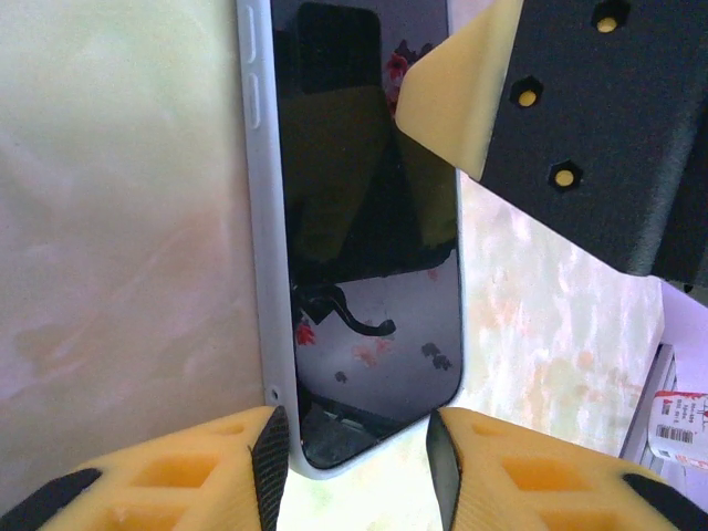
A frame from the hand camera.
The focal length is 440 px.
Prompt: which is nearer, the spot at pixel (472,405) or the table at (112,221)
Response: The table at (112,221), by the look of it.

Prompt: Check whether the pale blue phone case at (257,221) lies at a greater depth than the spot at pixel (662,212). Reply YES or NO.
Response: YES.

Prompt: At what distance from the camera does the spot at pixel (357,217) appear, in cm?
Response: Roughly 11.1 centimetres from the viewpoint.

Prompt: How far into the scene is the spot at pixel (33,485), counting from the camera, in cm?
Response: Somewhere near 6.9 centimetres.

